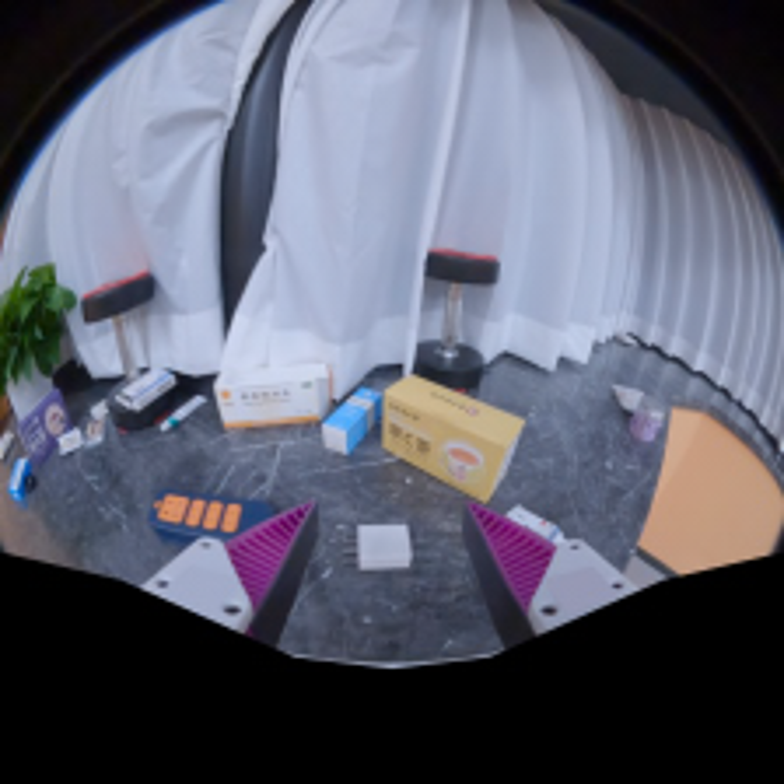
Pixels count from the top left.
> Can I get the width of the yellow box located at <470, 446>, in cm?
10.9
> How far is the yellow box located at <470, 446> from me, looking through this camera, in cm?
34.0
